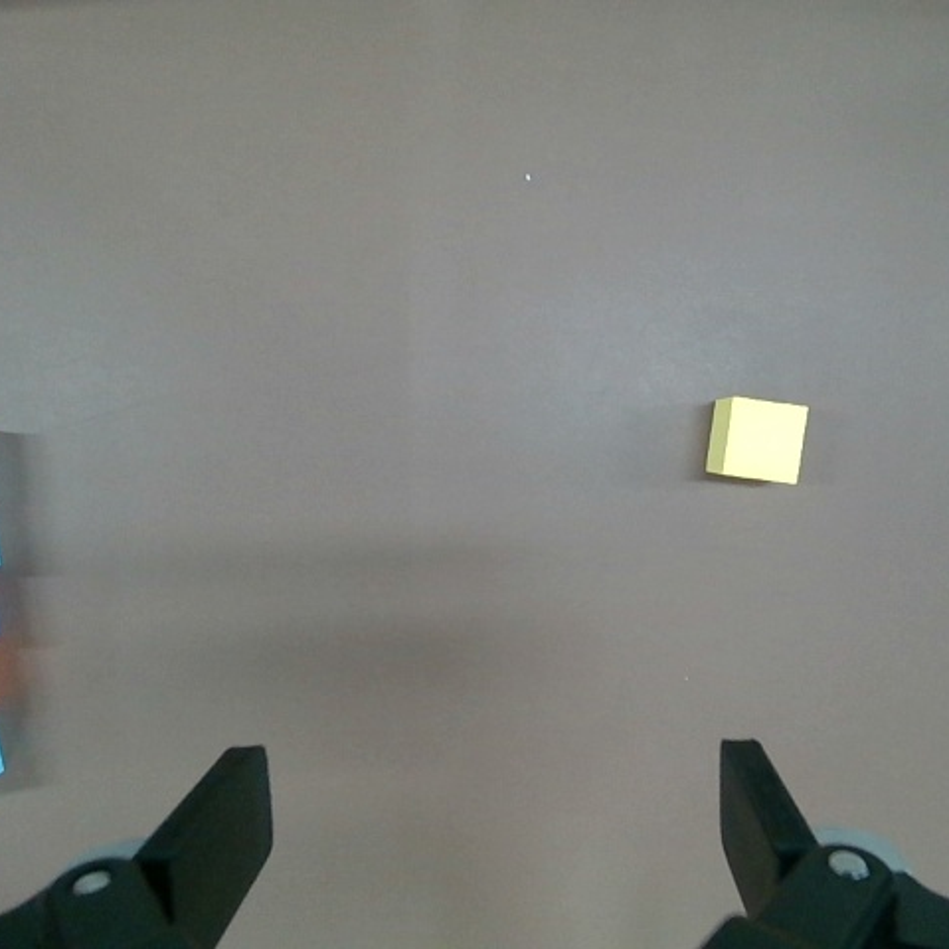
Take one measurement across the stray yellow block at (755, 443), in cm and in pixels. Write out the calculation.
Physical size ≈ 6.0 cm
Endpoints: (751, 478), (762, 401)
Size in pixels = √((762 − 751)² + (478 − 401)²) = 78 px
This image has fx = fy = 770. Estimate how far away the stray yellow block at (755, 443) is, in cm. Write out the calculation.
Distance from the camera = focal length × physical size ÷ size in pixels = 770 × 6.0 ÷ 78 = 59.2 cm
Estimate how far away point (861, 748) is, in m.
0.677
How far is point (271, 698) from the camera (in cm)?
66.6
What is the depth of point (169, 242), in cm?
63.6
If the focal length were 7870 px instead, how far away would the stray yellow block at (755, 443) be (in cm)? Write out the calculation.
Distance from the camera = focal length × physical size ÷ size in pixels = 7870 × 6.0 ÷ 78 = 605.4 cm
